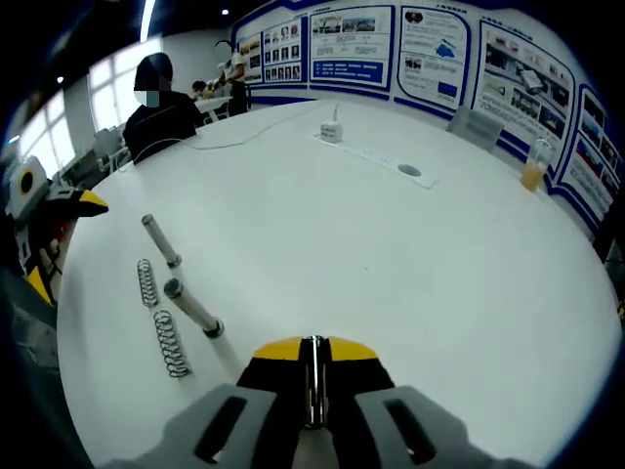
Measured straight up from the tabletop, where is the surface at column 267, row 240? 0.0 centimeters
